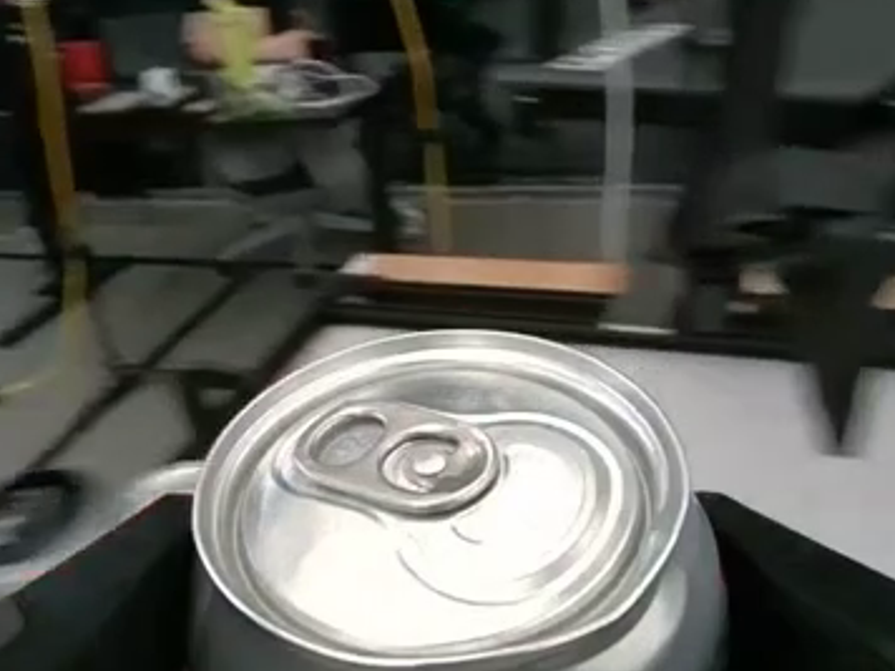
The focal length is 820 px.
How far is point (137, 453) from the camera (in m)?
2.211
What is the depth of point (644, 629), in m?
0.083
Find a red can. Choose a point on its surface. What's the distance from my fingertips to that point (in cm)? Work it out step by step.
Where the fingertips would meet: pixel (419, 530), depth ≈ 11.0 cm
Red can: pixel (451, 554), depth ≈ 8.7 cm
Forward = object depth − fingertip depth = 8.7 − 11.0 = -2.3 cm
Right of the fingertips ≈ 0.1 cm
Down from the fingertips ≈ -0.1 cm
Straight-line distance = √(forward² + right² + down²) = √((-2.3)² + 0.1² + (-0.1)²) = 2.3 cm
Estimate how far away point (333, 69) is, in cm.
230.0
